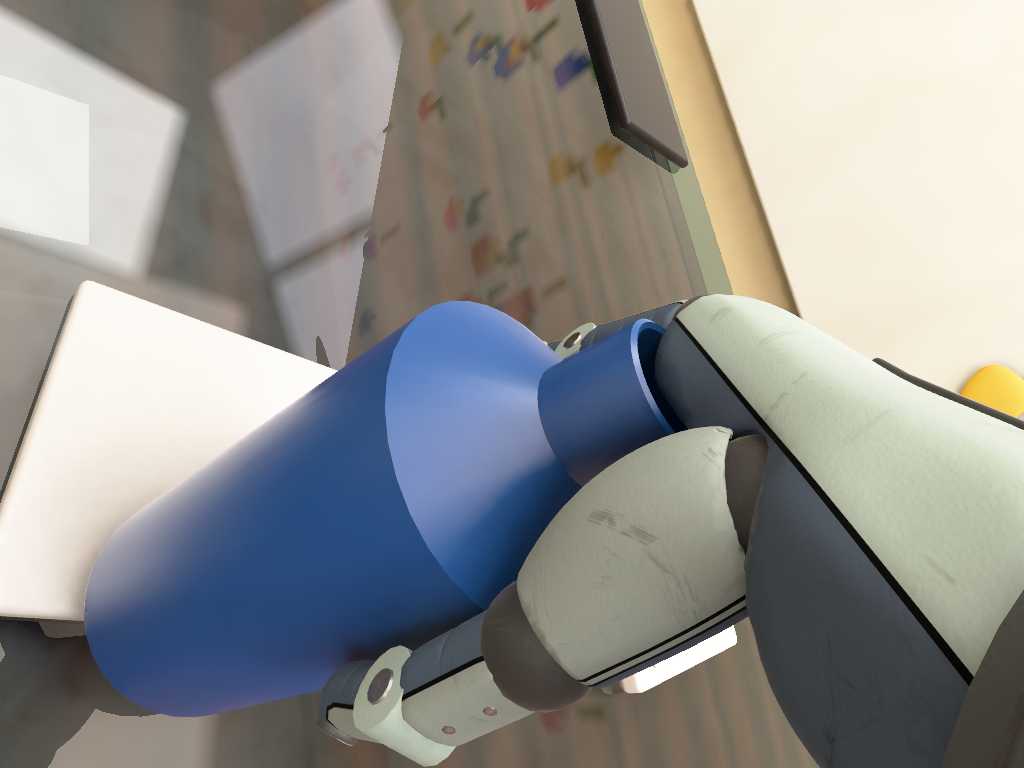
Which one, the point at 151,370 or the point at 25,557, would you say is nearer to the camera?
the point at 25,557

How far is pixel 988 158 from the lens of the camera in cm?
122.5

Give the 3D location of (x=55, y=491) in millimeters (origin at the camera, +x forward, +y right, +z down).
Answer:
(192, -139, 33)

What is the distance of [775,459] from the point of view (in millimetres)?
73

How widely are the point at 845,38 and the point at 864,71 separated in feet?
0.327

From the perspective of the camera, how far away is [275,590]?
0.123 metres

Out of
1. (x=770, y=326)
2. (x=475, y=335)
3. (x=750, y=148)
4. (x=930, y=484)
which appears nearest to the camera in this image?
(x=930, y=484)

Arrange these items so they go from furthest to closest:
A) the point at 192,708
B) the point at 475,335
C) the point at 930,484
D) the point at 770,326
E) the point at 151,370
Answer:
the point at 151,370, the point at 192,708, the point at 475,335, the point at 770,326, the point at 930,484

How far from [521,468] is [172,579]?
0.308 feet

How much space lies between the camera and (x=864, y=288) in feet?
4.445

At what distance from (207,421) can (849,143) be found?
155.0 centimetres

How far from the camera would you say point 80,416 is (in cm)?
20.3

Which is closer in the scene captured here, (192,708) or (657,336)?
(657,336)

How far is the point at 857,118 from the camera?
1.393 meters

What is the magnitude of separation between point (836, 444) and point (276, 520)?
0.321 ft

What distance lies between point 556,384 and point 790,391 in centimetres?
4.1

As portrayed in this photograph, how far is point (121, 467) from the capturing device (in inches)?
8.14

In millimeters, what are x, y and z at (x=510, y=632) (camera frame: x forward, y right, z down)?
(88, 0, 35)

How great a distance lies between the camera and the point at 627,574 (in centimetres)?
7.8

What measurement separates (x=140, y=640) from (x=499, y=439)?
11.7 cm

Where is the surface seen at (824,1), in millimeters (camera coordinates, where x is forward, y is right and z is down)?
(1463, 724, -886)

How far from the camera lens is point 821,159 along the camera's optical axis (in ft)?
4.718

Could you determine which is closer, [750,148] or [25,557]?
[25,557]
